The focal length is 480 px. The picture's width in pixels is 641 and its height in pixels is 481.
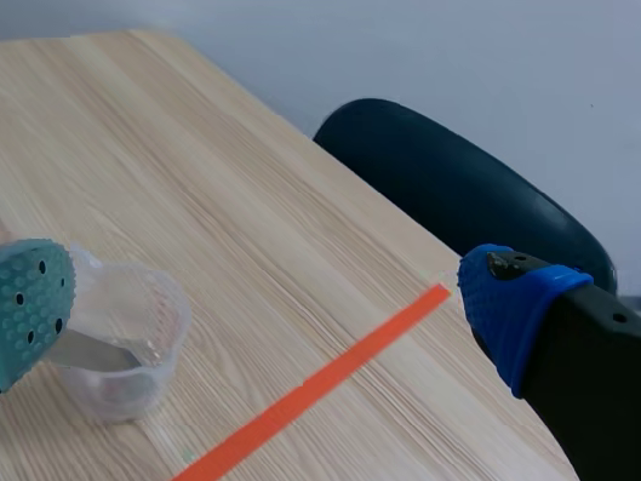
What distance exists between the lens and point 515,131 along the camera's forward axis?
1070 millimetres

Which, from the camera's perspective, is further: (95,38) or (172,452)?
(95,38)

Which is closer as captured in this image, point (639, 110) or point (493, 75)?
point (493, 75)

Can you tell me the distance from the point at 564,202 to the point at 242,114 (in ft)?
3.137

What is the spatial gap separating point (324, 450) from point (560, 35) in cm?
91.5

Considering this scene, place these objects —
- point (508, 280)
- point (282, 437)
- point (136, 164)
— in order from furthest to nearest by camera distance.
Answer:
point (136, 164) → point (282, 437) → point (508, 280)

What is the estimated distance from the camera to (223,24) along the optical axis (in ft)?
2.670

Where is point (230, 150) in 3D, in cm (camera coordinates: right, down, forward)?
(-11.5, -11.5, 60.8)

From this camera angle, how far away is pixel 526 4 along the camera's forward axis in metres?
0.869

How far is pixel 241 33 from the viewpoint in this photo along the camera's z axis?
0.828 m

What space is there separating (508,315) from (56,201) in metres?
0.486

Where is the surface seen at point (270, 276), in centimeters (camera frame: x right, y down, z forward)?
(-5.0, 3.6, 47.3)

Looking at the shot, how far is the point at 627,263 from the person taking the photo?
1498 millimetres

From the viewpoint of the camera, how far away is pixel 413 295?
50.5 centimetres

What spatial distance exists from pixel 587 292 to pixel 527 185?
0.548m

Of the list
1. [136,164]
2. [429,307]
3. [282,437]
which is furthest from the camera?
[136,164]

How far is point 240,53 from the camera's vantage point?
852 mm

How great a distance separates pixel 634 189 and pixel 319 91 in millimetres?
914

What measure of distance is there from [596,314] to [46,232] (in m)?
0.475

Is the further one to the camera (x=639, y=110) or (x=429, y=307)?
(x=639, y=110)

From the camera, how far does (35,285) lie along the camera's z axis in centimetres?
9.4

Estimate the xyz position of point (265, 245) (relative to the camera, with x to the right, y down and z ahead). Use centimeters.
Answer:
(-5.8, 0.5, 50.3)

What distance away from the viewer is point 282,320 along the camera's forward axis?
0.439 m
